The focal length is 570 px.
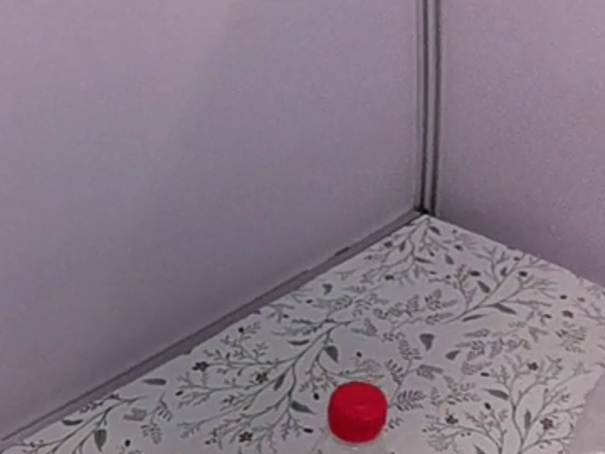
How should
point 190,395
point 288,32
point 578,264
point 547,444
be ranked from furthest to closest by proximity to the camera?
point 578,264
point 288,32
point 190,395
point 547,444

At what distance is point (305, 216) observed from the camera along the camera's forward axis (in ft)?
2.657

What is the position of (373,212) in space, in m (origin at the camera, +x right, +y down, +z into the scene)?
(0.117, -0.024, 0.935)

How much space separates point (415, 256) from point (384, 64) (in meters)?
0.291

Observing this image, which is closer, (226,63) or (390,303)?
(226,63)

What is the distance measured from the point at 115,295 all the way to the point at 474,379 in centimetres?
41.7

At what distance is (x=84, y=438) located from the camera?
54.5 centimetres

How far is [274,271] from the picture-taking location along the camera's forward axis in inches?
31.36

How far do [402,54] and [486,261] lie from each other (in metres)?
0.342

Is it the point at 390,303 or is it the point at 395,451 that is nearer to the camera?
the point at 395,451

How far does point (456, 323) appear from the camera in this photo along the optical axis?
705 millimetres

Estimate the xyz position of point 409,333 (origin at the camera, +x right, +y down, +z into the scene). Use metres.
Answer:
(0.133, 0.129, 0.691)

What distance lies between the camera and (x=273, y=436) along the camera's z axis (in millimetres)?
551

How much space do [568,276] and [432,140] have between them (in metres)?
0.328

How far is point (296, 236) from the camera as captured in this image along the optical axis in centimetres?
81.1

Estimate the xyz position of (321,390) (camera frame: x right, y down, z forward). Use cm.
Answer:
(2.3, 17.7, 60.7)

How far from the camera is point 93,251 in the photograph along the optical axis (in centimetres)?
57.9

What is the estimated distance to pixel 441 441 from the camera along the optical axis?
0.536m

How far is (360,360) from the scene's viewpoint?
65.1 centimetres

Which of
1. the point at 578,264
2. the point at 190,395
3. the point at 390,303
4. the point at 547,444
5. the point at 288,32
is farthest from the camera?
the point at 578,264

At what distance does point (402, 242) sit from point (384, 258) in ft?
0.176

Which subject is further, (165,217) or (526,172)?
(526,172)

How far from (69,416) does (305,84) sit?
50.0 cm
